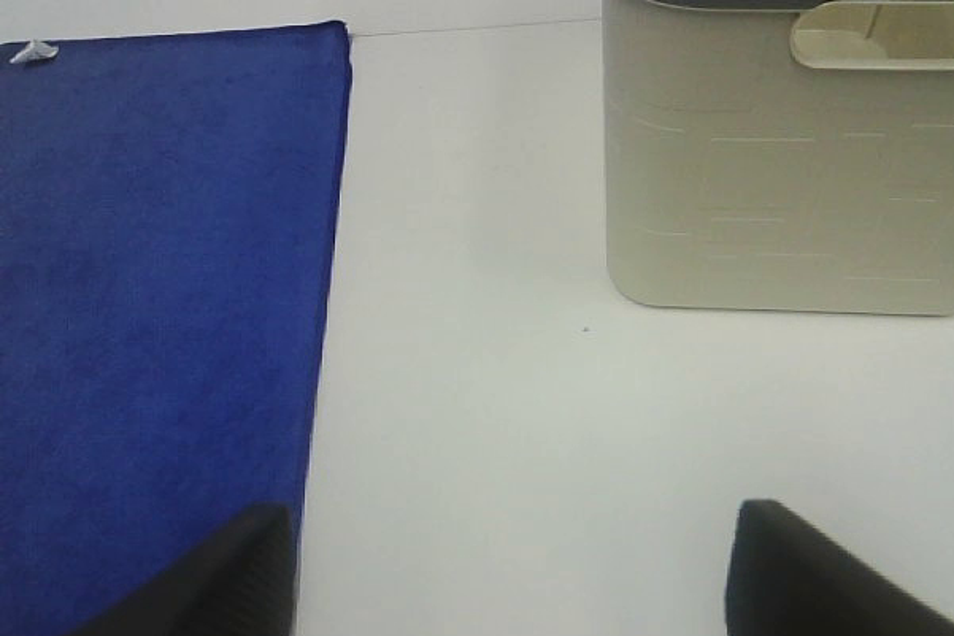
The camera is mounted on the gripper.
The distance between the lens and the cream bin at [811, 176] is 38.3 cm.
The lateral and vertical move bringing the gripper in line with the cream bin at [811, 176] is 15.1 cm to the right and 1.5 cm up.
